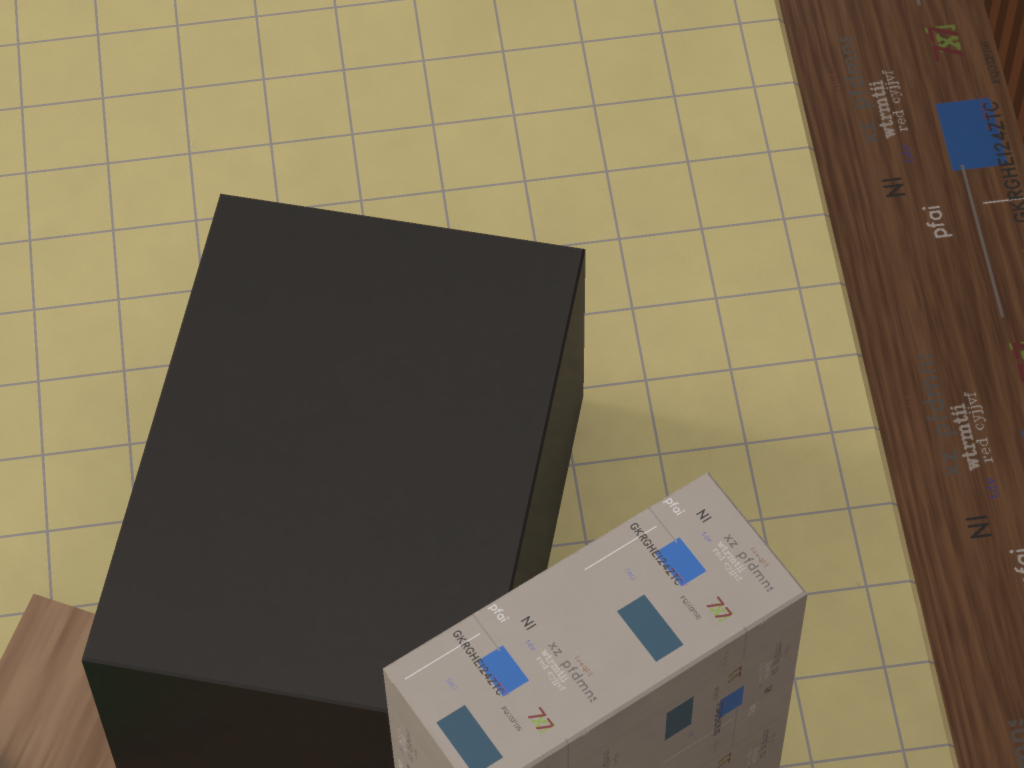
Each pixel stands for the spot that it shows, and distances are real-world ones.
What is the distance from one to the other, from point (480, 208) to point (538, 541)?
6.27 inches

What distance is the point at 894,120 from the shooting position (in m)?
1.996

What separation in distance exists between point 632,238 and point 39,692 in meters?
0.248

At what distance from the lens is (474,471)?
0.818 m

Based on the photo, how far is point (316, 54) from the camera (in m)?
1.007

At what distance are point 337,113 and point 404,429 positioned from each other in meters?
0.201

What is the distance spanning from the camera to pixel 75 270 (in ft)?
3.155

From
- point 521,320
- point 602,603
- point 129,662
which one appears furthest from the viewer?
point 521,320

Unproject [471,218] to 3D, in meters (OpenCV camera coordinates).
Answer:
(-0.014, -0.056, 0.970)

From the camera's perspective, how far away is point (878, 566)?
2.953 ft

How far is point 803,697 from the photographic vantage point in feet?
2.878

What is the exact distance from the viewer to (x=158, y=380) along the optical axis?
3.080ft

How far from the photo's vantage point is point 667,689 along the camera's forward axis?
26.69 inches

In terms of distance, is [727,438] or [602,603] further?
[727,438]

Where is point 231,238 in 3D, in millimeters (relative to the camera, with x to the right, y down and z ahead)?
(-84, -43, 861)

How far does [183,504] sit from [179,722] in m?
0.061

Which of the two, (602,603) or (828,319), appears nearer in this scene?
(602,603)
